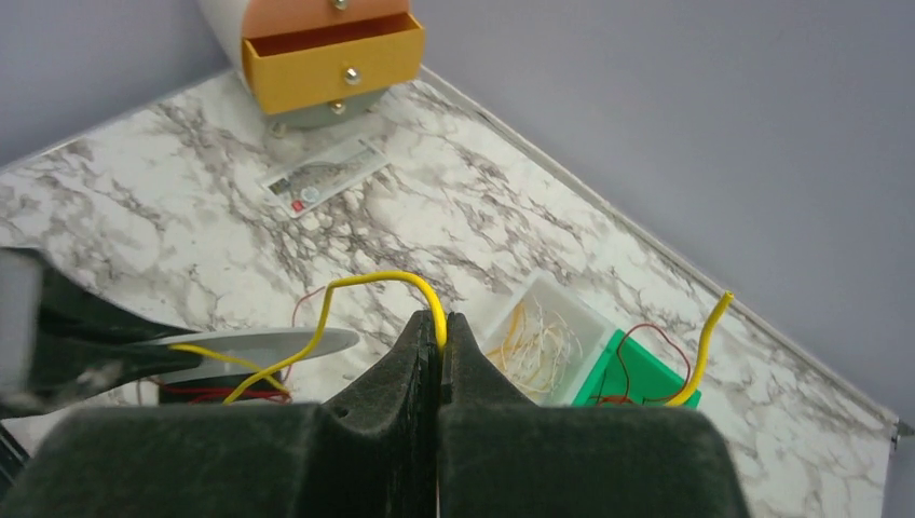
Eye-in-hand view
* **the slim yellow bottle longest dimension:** Not in this picture
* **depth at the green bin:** 22 inches
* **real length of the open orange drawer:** 9 inches
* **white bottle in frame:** False
